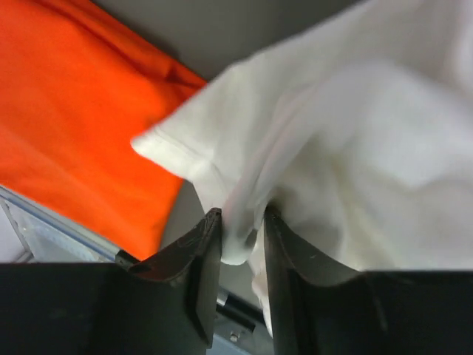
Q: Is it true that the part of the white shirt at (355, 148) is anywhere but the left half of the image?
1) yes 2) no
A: 1
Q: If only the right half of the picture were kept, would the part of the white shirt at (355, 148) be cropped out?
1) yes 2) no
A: 2
